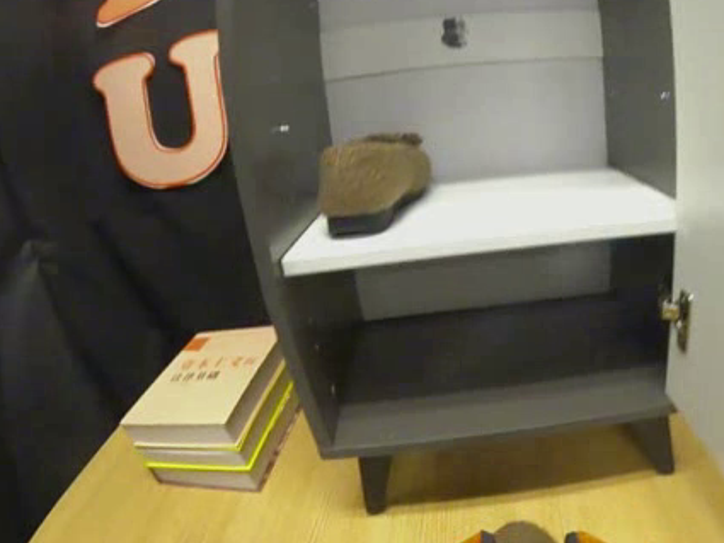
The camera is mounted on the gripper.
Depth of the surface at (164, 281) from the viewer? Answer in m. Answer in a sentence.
From where the picture was taken, the surface at (164, 281) is about 1.03 m away.
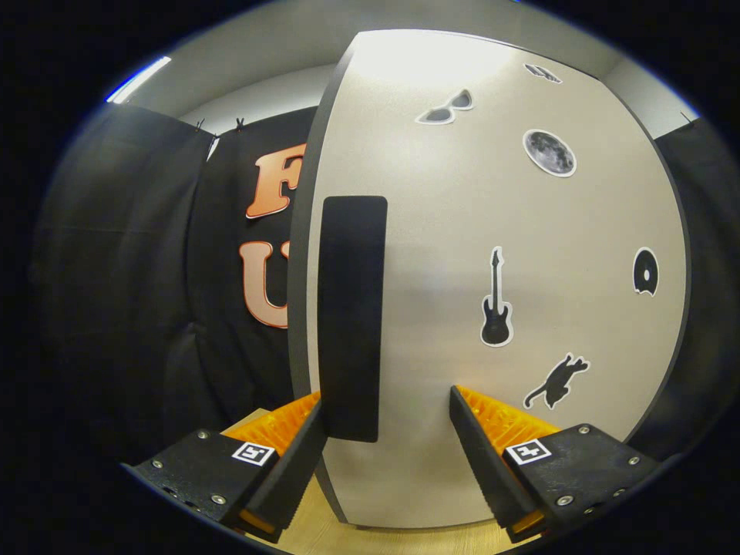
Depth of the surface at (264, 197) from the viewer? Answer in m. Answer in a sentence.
From where the picture was taken, the surface at (264, 197) is about 0.78 m away.
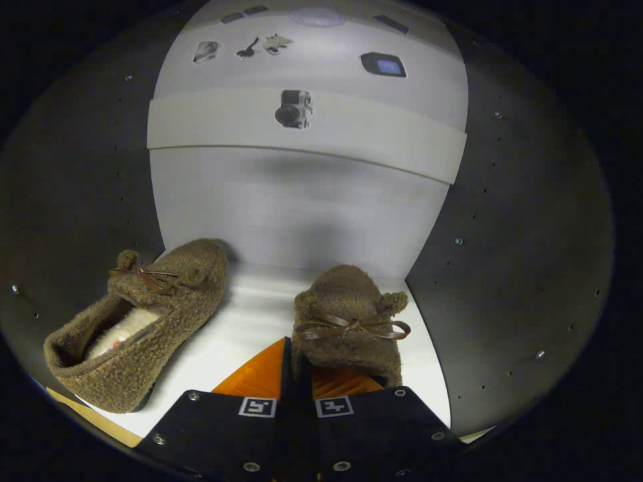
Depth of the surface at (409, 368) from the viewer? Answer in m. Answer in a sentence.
From where the picture was taken, the surface at (409, 368) is about 0.16 m away.
